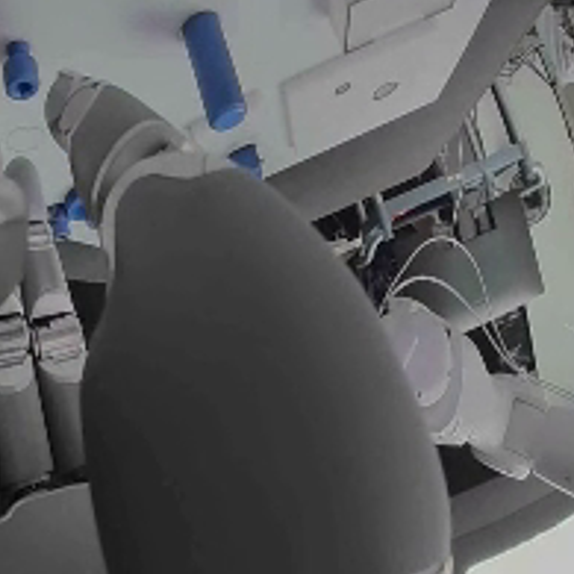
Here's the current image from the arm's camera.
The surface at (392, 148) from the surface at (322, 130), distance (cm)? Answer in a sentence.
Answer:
A straight line from the surface at (392, 148) to the surface at (322, 130) would be 22.8cm long.
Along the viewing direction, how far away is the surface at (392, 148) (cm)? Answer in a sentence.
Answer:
The surface at (392, 148) has a depth from the camera of 53.5cm.
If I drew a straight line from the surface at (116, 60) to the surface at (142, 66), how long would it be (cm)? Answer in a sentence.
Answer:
The distance of the surface at (116, 60) from the surface at (142, 66) is about 1.5cm.
